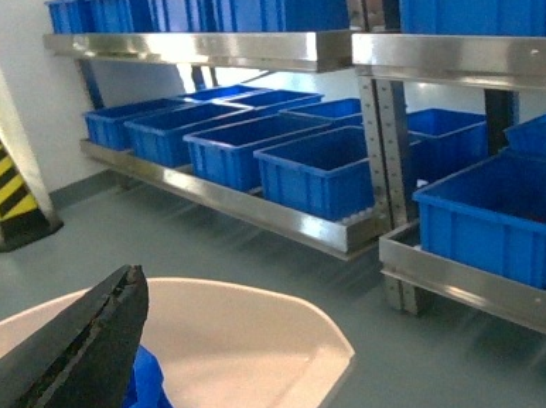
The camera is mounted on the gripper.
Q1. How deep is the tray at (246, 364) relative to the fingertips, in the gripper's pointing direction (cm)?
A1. 13.5cm in the pointing direction.

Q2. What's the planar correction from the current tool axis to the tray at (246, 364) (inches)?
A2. Move the gripper 2.2in left and 7.1in down.

